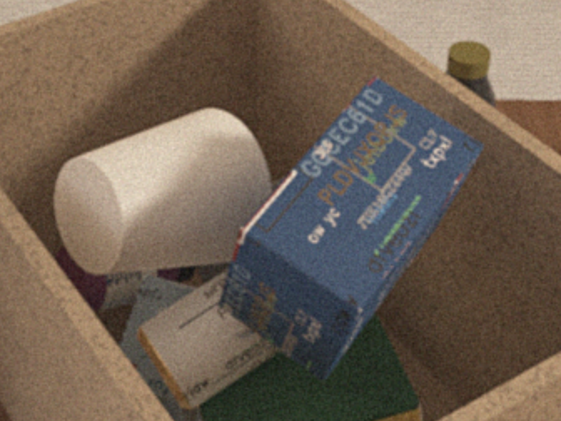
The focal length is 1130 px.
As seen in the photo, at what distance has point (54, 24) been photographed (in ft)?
2.240

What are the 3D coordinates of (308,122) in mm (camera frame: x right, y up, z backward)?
(19, 60, -773)

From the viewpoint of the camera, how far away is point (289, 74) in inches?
30.29

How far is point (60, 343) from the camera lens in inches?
20.81

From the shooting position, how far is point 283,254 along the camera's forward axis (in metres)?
0.506

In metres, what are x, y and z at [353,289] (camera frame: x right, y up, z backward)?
(0.032, -0.035, -0.503)

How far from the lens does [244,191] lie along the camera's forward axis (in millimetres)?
591

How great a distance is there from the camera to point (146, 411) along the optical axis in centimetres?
45.8

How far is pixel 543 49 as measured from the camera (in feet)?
7.100

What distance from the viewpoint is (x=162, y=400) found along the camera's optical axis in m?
0.674

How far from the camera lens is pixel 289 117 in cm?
79.2
